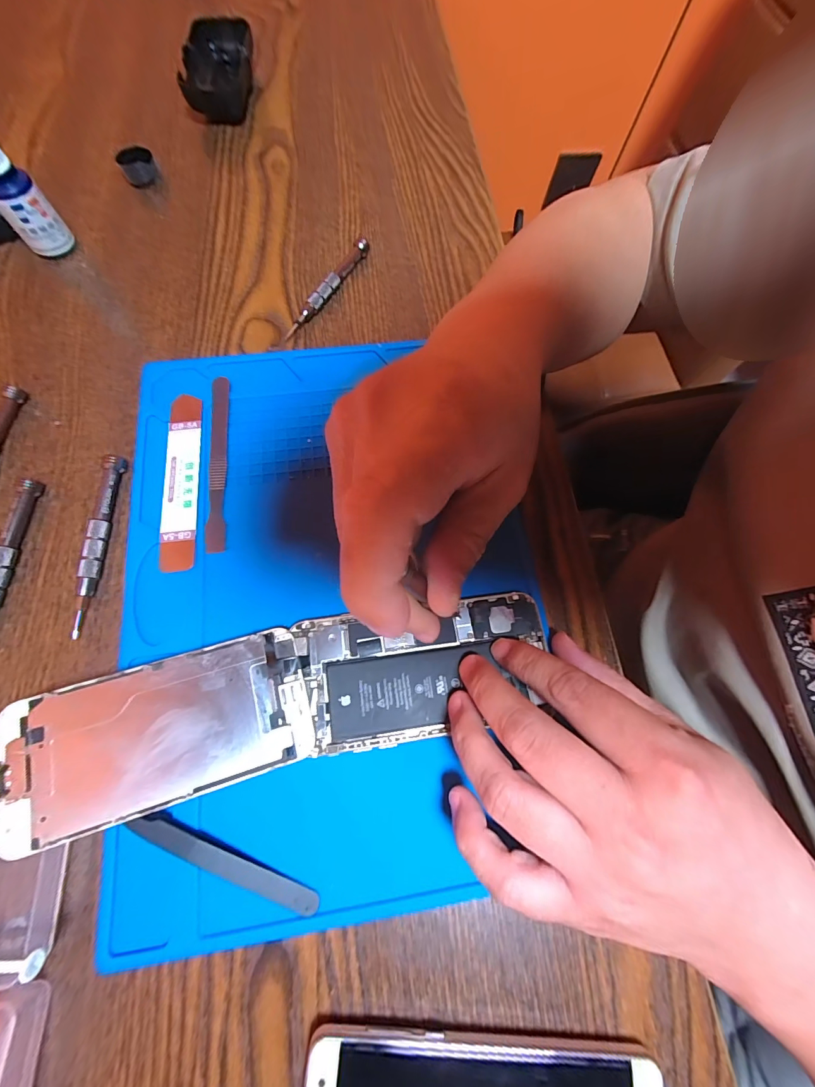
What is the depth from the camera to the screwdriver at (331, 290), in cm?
28.4
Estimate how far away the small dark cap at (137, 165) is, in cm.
31.4
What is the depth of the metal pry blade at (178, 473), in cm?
23.4
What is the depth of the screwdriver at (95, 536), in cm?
21.9
